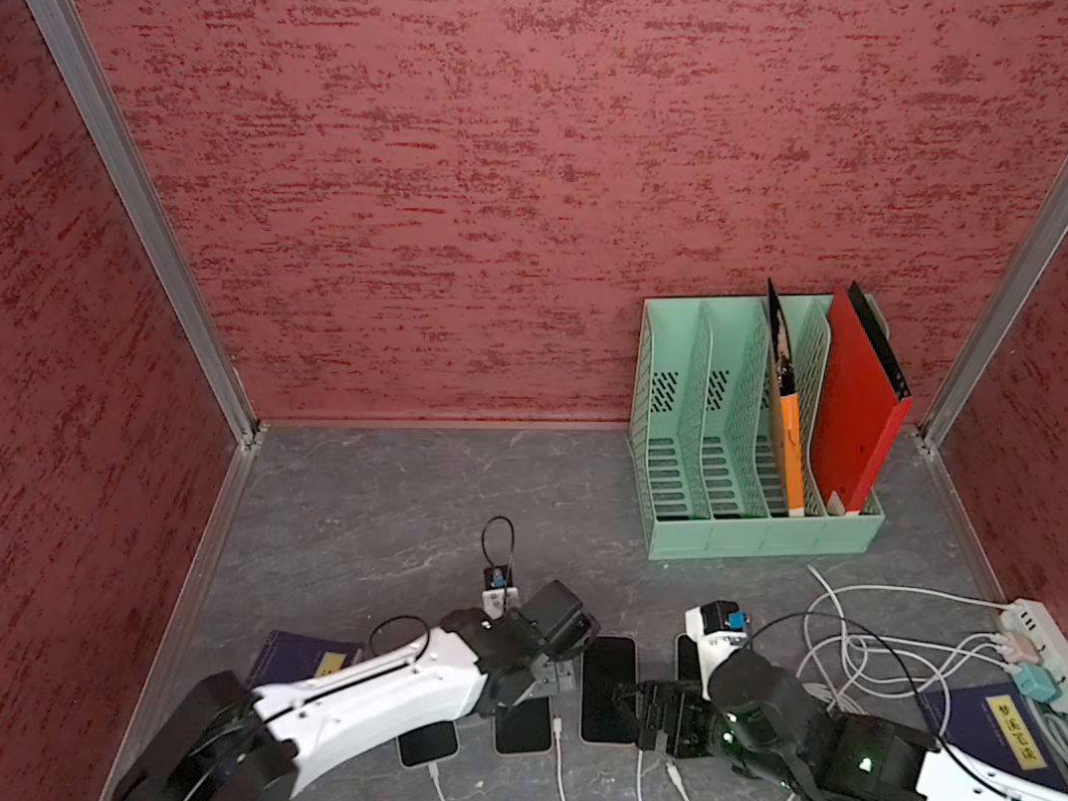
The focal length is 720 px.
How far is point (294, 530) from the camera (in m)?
1.095
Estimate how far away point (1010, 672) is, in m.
0.932
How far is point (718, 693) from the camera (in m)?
0.584
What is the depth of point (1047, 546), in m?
0.998
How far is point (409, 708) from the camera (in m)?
0.538
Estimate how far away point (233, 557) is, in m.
1.067
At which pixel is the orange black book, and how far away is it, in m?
(788, 437), 0.893 m
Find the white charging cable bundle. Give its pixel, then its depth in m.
(860, 641), 0.938 m
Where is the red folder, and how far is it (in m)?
(869, 408), 0.861 m
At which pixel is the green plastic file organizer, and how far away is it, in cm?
(711, 480), 115.5 cm
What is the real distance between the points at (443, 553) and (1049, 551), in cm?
85.4
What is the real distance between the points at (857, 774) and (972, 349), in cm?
83.1
